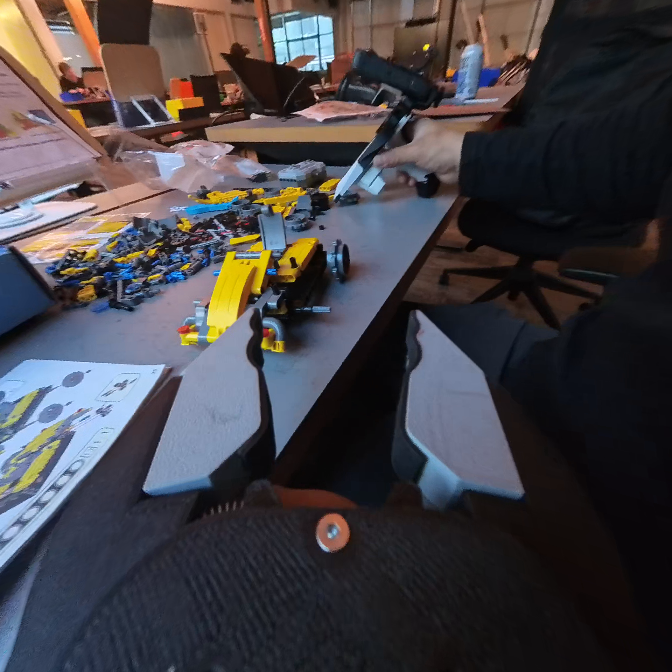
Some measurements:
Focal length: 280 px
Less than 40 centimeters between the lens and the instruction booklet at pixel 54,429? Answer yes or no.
Yes
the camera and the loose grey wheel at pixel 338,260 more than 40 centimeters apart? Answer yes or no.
No
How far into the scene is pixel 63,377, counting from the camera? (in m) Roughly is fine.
~0.21 meters
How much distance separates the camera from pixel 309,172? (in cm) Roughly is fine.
~53 centimeters
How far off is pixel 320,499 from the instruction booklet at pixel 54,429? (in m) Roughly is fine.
~0.18 meters
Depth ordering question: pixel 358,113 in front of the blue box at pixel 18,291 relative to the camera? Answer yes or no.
No
